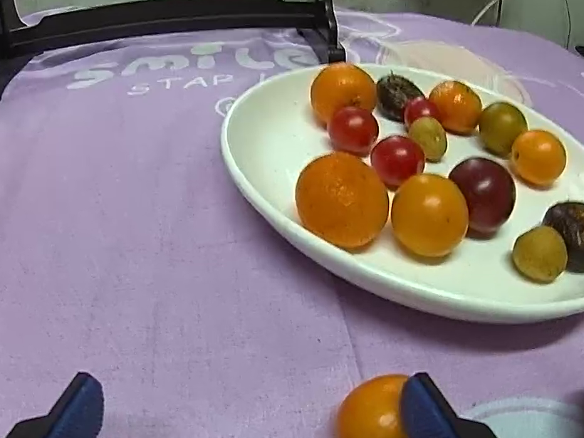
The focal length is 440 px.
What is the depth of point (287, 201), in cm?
22.0
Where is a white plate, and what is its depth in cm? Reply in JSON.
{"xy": [271, 133], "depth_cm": 26.1}
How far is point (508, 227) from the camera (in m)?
0.214
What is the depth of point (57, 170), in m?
0.250
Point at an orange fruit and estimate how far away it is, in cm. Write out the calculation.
Location: (342, 197)
Edges: (302, 171), (382, 228)
Size in the image = sqrt((382 - 302)^2 + (228 - 171)^2) = 98 px
Real size: about 4.3 cm
Distance from the camera = focal length * real size / size in the image = 440 * 4.3 / 98 = 19.3 cm
